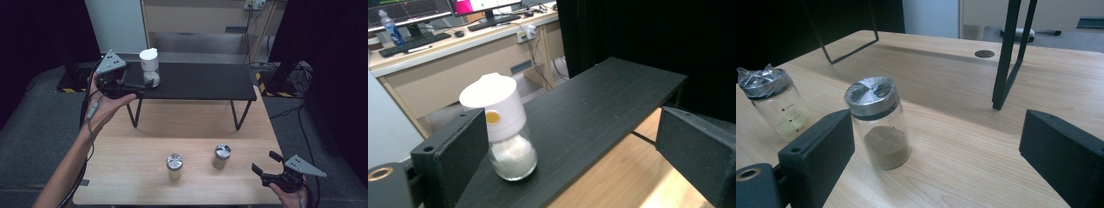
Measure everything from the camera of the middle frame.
Looking at the spot at (562, 60) and the desk at pixel (454, 56), what sits nearer the lens is the desk at pixel (454, 56).
The camera's distance to the spot at (456, 104) comes out to 214.3cm.
The vector from the jar at pixel (503, 127) to the desk at pixel (454, 56) has a length of 141.3cm.
The camera is separated from the jar at pixel (503, 127) by 22.7cm.
The spot at (456, 104) and the spot at (614, 84) are 210.9cm apart.
The distance from the camera to the spot at (692, 91) is 88.1cm.
A string stretched from the spot at (459, 170) to the spot at (562, 60) would measure 253.4cm.
